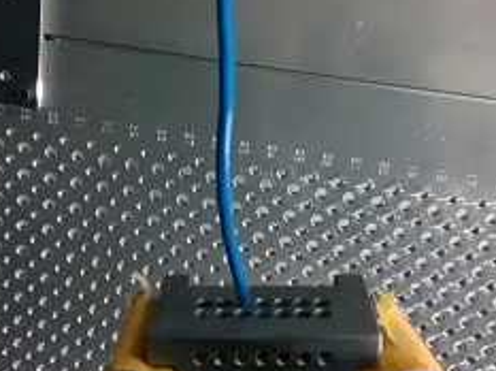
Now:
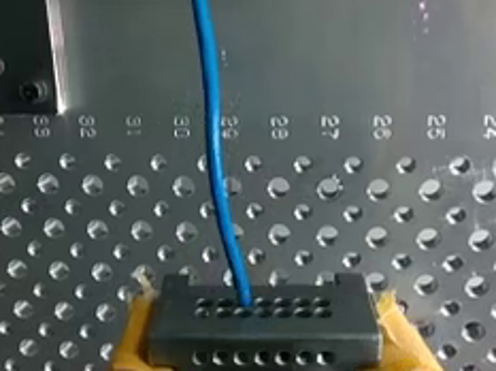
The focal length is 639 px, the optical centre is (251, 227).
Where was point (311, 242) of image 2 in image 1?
[173, 201]
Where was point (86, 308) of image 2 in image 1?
[36, 224]
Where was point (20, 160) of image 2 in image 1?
[9, 131]
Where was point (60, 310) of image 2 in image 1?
[20, 224]
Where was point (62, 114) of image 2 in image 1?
[40, 108]
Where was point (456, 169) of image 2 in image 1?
[252, 170]
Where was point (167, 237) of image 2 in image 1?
[90, 188]
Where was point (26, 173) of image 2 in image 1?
[12, 139]
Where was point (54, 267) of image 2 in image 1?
[20, 197]
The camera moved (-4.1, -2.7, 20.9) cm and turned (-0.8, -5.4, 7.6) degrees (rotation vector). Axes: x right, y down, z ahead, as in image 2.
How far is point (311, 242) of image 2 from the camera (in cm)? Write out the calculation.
In image 1: (173, 201)
Lens distortion: small
Without the rotation = (173, 201) rotated by (0.8, 5.4, -7.6) degrees = (230, 199)
Disparity in x = 230 - 311 = -81 px
Pixels from centre = 230 - 251 = -21 px
Depth = (focal length * move right - pixels from centre * move ahead) / disparity = (639 * (-4.1) - (-21) * 20.9) / (-81) = (-2619.9 - (-438.9)) / (-81) = -2181 / (-81) = 26.9 cm
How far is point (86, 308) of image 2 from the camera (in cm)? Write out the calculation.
In image 1: (36, 224)
Lens distortion: small
Without the rotation = (36, 224) rotated by (0.8, 5.4, -7.6) degrees = (102, 239)
Disparity in y = 239 - 308 = -69 px
Pixels from centre = 239 - 227 = 12 px
Depth = (focal length * move down - pixels from centre * move ahead) / disparity = (639 * (-2.7) - 12 * 20.9) / (-69) = (-1725.3 - 250.8) / (-69) = -1976.1 / (-69) = 28.6 cm
